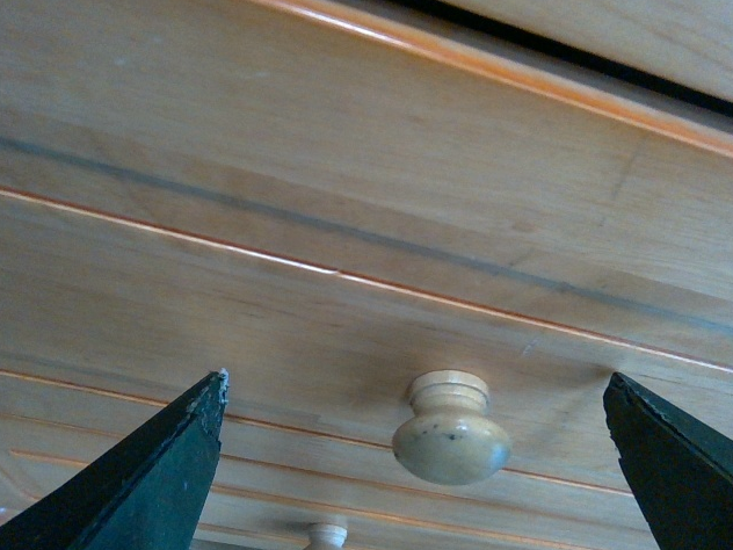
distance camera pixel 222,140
66 mm.
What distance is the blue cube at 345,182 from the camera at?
Not in this picture.
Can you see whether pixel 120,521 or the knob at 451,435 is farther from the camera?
The knob at 451,435.
